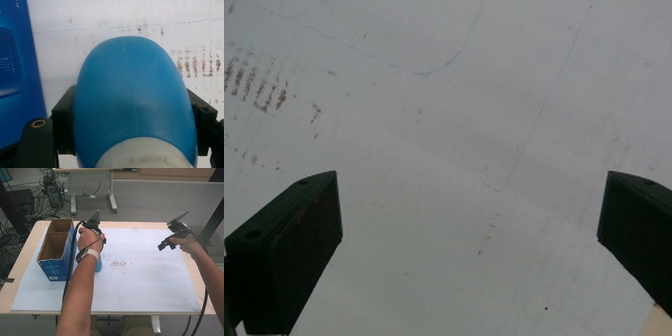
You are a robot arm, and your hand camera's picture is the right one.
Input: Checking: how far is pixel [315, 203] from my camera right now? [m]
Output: 0.079 metres
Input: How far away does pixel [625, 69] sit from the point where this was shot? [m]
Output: 0.211 metres
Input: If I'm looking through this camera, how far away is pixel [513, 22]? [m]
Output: 0.223 metres
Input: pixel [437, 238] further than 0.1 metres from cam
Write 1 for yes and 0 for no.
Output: 1
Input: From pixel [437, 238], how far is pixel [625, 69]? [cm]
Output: 17.6 centimetres
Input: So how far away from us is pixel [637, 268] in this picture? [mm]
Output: 84 millimetres
